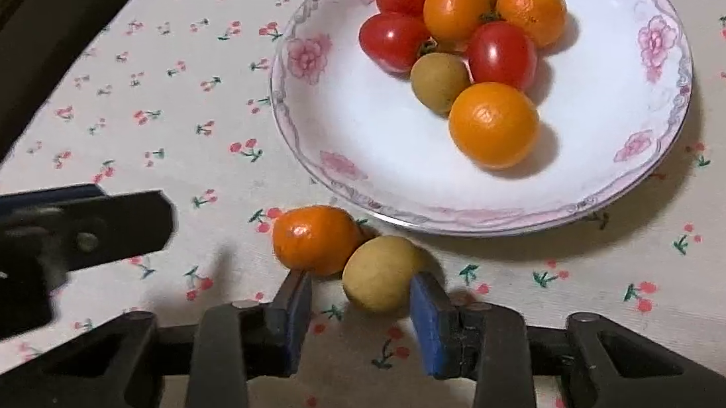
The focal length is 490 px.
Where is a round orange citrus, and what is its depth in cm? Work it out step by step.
Pixel: (315, 240)
Opposite edges: (273, 228), (356, 248)
Apparent size = sqrt((356 - 273)^2 + (248 - 228)^2) = 85 px
Real size ≈ 3.3 cm
Depth = focal length * real size / apparent size = 490 * 3.3 / 85 = 19.0 cm
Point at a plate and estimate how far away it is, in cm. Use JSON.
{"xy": [610, 91], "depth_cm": 19.9}
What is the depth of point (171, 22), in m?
0.328
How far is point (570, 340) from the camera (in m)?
0.084
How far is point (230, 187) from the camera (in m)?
0.236
